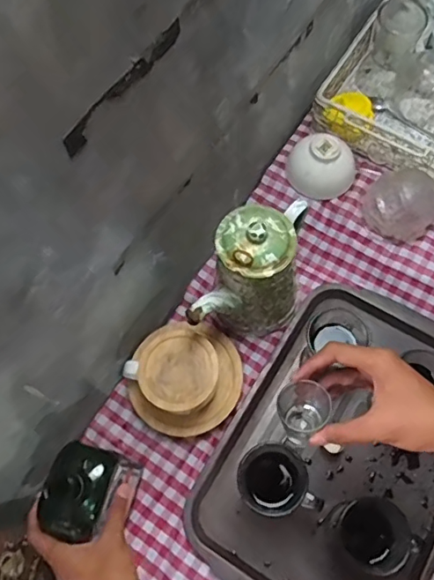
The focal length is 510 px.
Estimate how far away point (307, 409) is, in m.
0.453
